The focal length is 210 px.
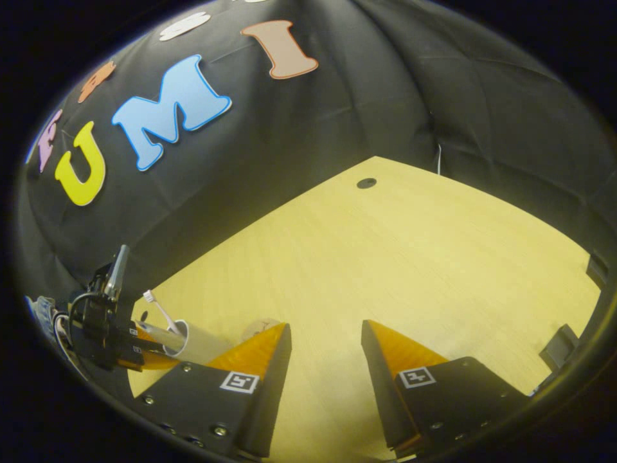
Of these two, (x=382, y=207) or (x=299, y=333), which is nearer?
(x=299, y=333)

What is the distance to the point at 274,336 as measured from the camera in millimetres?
121

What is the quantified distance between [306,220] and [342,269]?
0.213 meters

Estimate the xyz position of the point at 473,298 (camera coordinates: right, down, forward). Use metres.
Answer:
(0.220, 0.101, 0.197)

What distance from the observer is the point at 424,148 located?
0.625m

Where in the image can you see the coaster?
(260,326)

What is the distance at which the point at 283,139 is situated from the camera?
1.840 ft

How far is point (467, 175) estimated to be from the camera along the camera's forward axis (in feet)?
1.666

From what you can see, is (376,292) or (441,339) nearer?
(441,339)

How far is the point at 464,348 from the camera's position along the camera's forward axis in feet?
0.500

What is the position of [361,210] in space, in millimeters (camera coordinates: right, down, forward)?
(121, -55, 457)

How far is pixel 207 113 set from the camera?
441mm

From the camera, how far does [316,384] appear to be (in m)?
0.196

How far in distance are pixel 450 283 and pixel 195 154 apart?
2.252 feet

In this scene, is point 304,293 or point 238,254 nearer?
point 304,293

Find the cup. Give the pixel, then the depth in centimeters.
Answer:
(193, 344), 21.9 centimeters

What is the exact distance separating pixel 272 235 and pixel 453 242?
418 mm

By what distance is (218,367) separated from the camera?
3.10 inches

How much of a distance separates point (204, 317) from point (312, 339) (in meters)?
0.276
